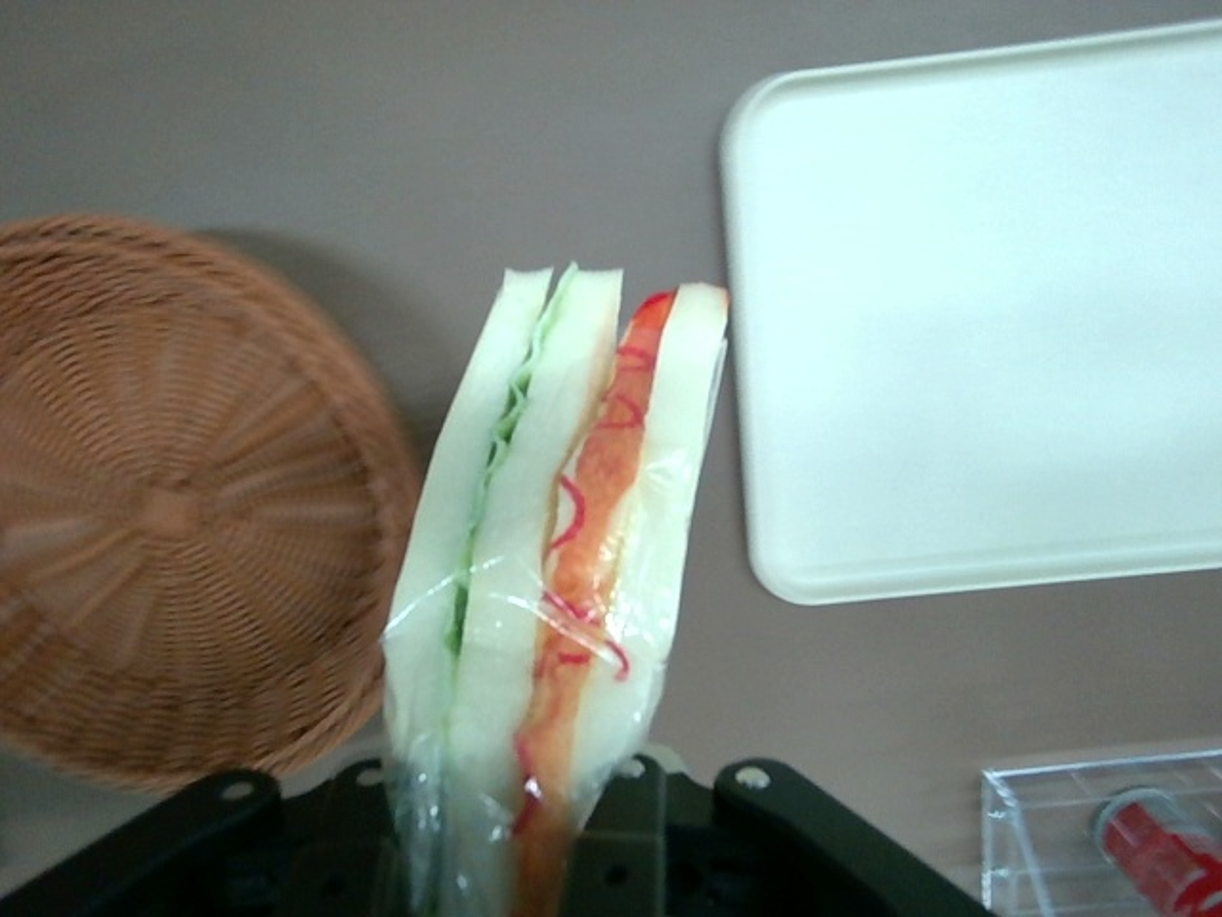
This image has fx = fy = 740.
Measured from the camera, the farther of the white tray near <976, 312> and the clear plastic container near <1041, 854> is the clear plastic container.
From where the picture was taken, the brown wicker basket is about 0.393 m away.
